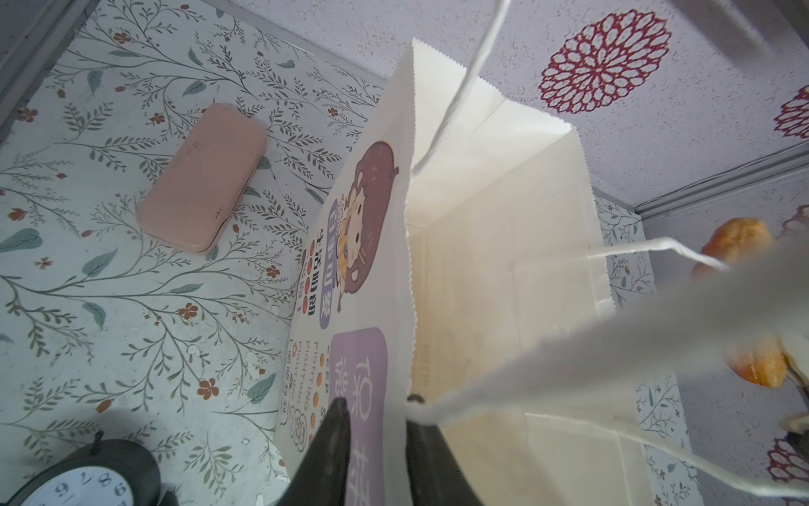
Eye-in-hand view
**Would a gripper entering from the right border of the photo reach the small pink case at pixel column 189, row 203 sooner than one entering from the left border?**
no

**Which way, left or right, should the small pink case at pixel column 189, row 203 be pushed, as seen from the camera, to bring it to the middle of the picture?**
right

